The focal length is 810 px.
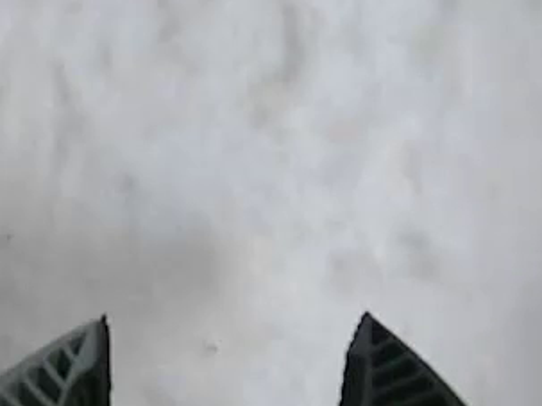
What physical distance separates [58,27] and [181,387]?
0.08 metres

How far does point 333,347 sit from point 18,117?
3.20 inches

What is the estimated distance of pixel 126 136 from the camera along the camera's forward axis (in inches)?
6.57

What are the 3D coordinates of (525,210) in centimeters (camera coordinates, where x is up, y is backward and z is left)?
(-0.1, -16.3, -4.8)

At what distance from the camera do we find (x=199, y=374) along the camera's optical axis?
0.535 ft

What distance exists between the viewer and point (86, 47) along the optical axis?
0.552 ft

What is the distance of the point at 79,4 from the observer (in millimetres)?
169

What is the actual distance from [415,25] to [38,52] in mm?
78

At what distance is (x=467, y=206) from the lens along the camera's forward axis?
164 mm

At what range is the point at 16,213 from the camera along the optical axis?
16.6 cm

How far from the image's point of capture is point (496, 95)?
165mm

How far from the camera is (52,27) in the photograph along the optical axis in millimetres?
169

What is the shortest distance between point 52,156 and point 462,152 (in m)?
0.08

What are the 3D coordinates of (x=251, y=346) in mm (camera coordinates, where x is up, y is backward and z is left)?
(-29, -163, 4)

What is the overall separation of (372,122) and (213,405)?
0.07m

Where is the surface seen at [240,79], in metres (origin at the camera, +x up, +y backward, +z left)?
(0.025, -0.167, 0.006)

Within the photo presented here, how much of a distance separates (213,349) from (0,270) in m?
0.05

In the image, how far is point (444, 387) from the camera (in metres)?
0.11
